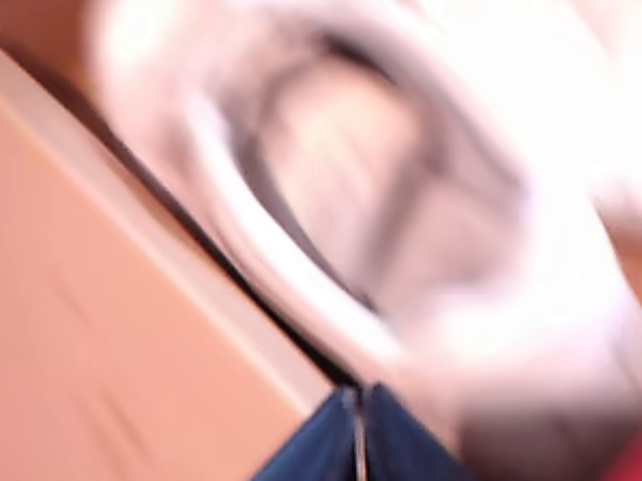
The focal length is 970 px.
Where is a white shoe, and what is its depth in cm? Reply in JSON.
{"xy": [295, 106], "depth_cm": 32.7}
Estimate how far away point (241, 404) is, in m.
0.220
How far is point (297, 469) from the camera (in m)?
0.105
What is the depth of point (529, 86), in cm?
28.0
